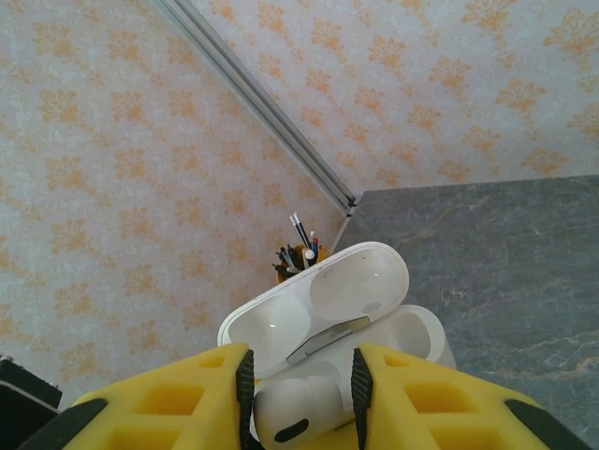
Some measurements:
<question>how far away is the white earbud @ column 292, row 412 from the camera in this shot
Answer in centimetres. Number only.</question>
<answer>9.6</answer>
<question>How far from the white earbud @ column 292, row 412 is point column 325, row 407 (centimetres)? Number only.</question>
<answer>0.9</answer>
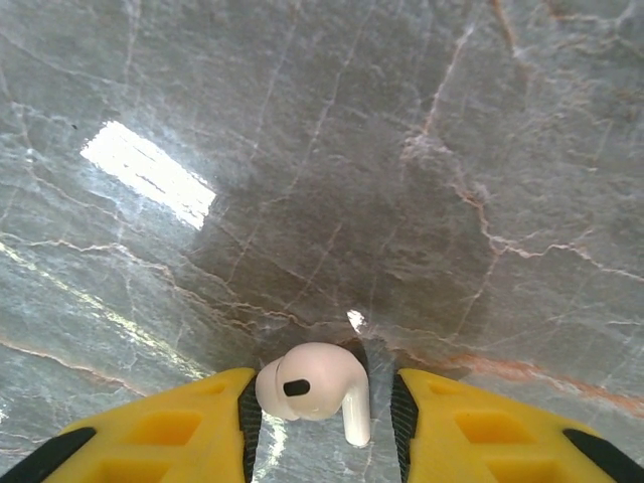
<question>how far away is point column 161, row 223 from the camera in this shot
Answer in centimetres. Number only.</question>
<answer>7.7</answer>
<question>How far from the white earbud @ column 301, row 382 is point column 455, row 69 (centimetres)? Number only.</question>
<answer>6.2</answer>
